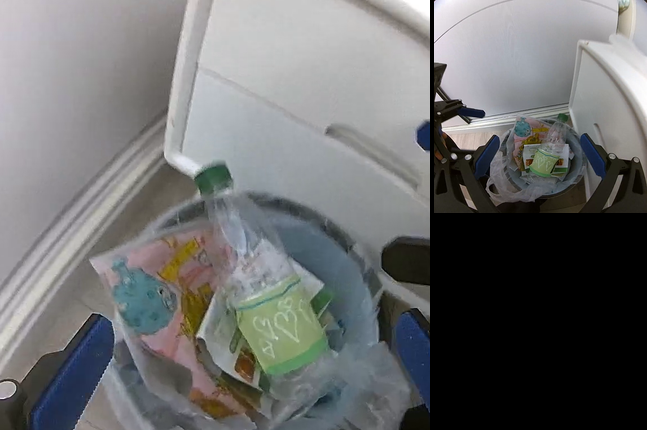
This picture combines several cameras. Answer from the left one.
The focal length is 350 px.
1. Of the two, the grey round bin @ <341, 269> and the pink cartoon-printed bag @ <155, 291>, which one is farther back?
grey round bin
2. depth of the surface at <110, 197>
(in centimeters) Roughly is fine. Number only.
55
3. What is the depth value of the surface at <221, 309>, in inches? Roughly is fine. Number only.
11
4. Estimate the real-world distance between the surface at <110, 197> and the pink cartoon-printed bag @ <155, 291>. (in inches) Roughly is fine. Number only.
13
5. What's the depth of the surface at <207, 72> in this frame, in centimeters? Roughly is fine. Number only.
29
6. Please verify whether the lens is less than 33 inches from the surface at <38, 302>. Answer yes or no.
Yes.
